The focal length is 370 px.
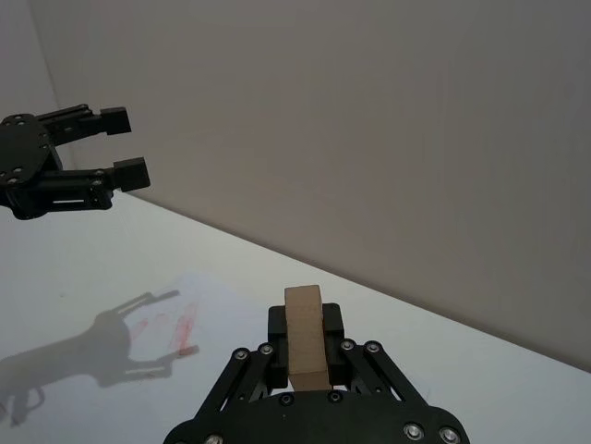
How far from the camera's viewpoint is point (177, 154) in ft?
1.74

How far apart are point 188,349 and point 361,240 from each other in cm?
21.6

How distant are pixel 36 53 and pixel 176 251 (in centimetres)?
41.9

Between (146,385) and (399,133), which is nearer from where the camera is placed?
(146,385)

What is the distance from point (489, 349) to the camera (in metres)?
0.35

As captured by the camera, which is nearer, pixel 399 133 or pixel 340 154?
pixel 399 133

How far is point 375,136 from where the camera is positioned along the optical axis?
35.3cm

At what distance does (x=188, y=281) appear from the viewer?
1.412ft

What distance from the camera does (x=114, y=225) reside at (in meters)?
0.54

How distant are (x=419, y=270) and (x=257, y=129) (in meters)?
0.24

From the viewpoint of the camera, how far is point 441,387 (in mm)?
318

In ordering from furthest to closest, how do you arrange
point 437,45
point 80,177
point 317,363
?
point 437,45, point 80,177, point 317,363

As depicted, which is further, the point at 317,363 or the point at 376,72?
the point at 376,72

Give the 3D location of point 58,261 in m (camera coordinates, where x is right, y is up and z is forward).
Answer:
(-0.299, -0.050, 0.459)

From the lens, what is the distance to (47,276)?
43.3cm

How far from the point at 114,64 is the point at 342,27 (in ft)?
1.19

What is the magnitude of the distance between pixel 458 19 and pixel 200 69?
29.0 centimetres

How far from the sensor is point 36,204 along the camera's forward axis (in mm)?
216

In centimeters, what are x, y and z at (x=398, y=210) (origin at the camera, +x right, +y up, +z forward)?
(10.8, 1.2, 37.4)

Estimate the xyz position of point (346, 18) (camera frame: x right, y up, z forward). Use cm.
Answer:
(4.7, 18.0, 31.9)

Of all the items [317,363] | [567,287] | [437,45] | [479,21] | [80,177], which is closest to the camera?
[317,363]

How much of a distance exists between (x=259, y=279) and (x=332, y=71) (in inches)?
9.62

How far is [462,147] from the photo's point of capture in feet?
1.03
